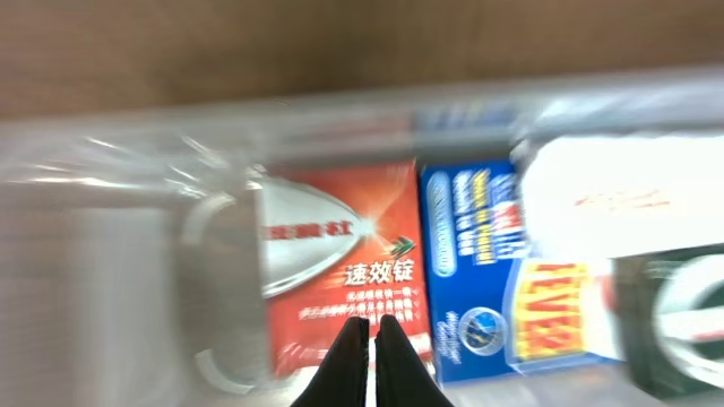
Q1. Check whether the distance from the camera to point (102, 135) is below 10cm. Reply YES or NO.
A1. NO

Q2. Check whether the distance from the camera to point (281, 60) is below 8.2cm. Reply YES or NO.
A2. NO

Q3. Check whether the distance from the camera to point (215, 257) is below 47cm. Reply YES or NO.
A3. YES

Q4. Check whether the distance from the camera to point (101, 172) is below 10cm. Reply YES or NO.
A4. NO

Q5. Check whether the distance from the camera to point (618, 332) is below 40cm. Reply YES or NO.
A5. YES

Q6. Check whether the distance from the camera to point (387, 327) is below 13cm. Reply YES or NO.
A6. YES

